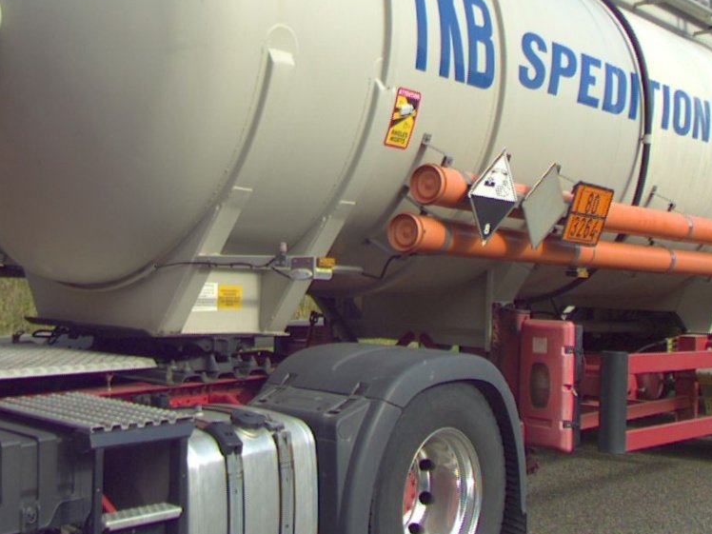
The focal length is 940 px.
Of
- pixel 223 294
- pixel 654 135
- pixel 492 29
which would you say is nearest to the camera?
pixel 223 294

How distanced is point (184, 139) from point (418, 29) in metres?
1.27

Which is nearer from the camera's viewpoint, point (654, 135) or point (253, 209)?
point (253, 209)

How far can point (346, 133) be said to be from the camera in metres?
4.00

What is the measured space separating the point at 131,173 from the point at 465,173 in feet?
4.81

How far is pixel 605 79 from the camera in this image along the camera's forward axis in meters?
5.64

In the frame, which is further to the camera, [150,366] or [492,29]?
[492,29]

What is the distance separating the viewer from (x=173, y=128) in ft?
11.4

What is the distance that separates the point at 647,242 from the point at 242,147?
3.15 m

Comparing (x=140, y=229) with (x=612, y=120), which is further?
(x=612, y=120)

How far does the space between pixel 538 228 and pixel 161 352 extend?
1.93m

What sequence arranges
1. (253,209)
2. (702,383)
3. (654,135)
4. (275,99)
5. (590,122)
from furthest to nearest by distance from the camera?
(702,383), (654,135), (590,122), (253,209), (275,99)

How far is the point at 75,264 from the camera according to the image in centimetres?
399

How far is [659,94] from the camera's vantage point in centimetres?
614

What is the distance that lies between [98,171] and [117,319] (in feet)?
2.64

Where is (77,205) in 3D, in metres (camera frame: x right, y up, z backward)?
(-1.15, 0.25, -3.77)

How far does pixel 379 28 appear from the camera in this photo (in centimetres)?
401

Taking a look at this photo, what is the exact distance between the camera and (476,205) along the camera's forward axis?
4.48 m

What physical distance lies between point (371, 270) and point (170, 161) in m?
1.72

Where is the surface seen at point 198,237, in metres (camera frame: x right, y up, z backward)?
(-0.65, 0.12, -3.84)

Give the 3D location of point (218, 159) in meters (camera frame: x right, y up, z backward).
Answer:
(-0.52, 0.39, -3.54)

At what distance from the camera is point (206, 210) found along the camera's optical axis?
3709 millimetres

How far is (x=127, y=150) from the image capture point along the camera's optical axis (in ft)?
11.7
